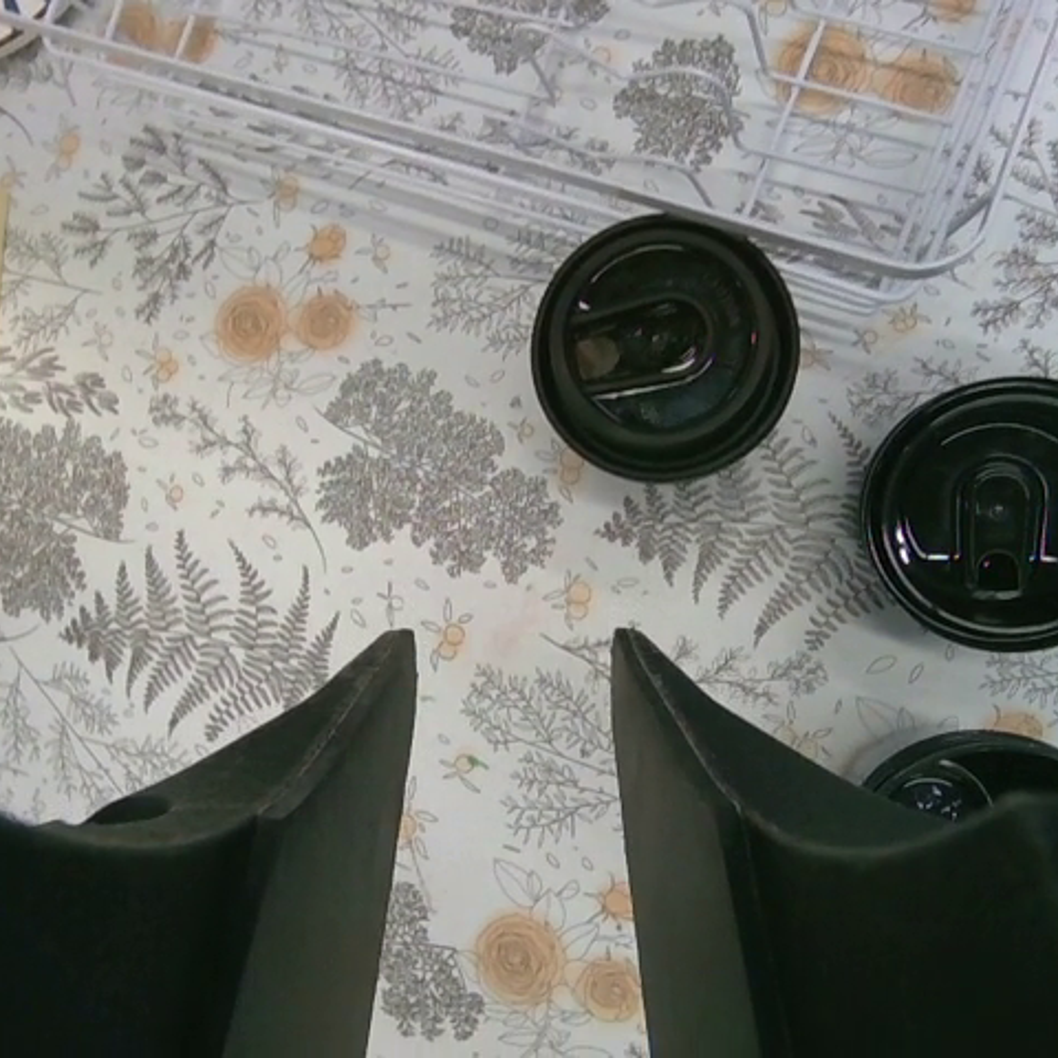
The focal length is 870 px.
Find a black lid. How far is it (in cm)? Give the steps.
Pixel: (1015, 501)
Edge pixels: (1016, 380), (1016, 649)
Apparent span = 649 − 380 = 269 px
Real span ≈ 8.7 cm
Distance from the camera = focal length × real span / apparent span = 870 × 8.7 / 269 = 28.1 cm
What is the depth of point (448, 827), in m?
0.394
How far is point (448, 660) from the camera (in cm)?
39.9
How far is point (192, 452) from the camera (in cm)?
43.8
